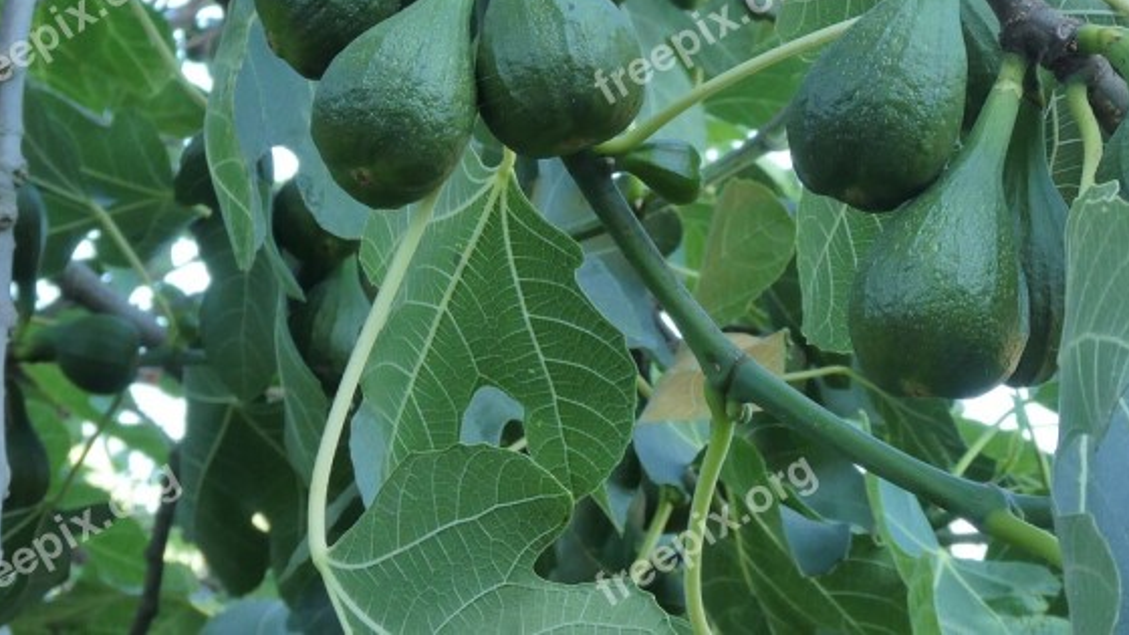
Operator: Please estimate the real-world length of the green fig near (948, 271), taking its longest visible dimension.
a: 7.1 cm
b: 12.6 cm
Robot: a
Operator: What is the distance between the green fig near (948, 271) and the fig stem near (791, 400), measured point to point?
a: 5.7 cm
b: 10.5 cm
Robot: a
